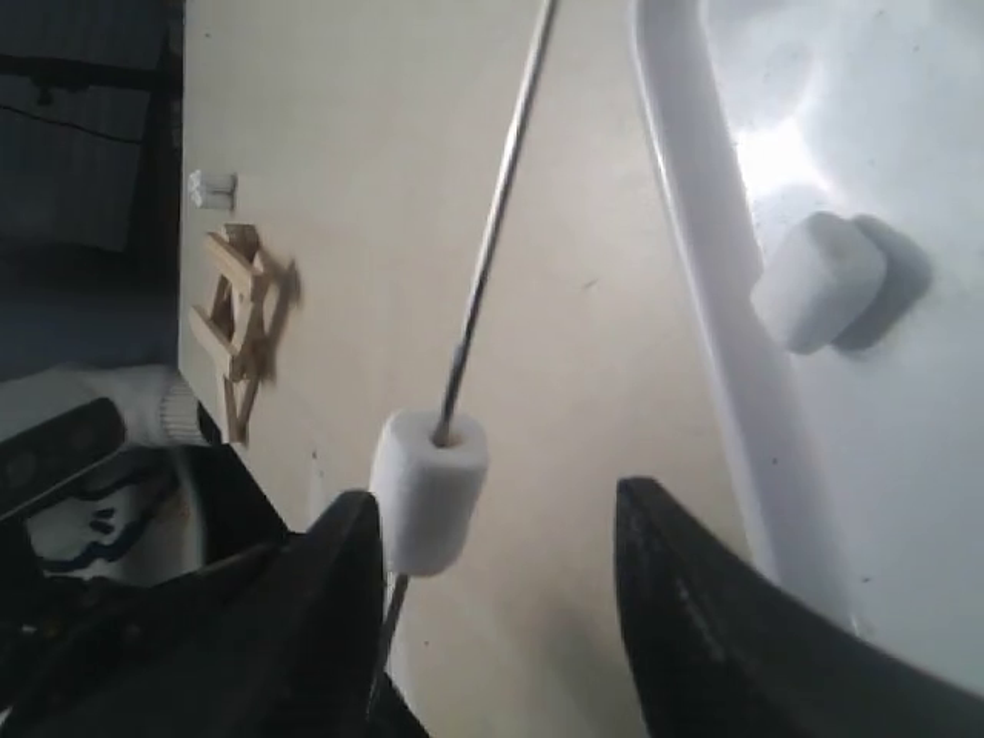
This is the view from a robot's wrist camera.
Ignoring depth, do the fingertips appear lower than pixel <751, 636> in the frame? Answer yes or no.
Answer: No.
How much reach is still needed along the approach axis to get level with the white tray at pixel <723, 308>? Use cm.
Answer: That'd be 8.5 cm.
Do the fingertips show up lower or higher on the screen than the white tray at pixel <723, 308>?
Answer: In the photo, the fingertips appear lower than the white tray at pixel <723, 308>.
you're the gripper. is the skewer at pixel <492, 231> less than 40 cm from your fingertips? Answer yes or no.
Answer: Yes
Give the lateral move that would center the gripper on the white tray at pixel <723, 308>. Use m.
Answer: Around 0.059 m to the right.
